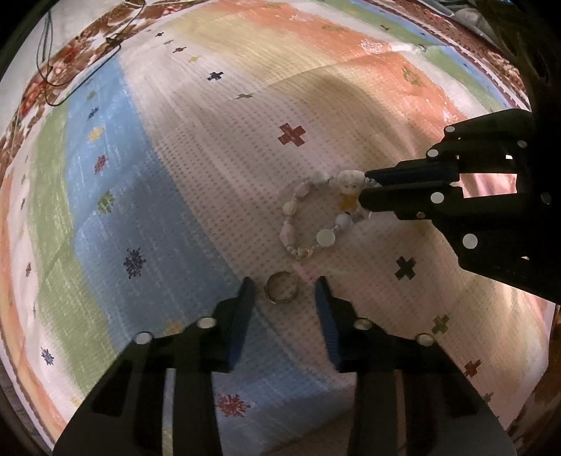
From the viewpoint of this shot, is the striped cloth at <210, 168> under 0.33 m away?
Yes.

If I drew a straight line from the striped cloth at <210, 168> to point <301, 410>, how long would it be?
0.171 m.

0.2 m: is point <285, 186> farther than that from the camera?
No.

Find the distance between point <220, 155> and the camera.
0.137 m.

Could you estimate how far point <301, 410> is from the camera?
0.102 m.

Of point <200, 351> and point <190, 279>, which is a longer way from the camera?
Point <190, 279>.

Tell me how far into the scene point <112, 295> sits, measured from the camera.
0.116 m.

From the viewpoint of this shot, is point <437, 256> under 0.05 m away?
No.

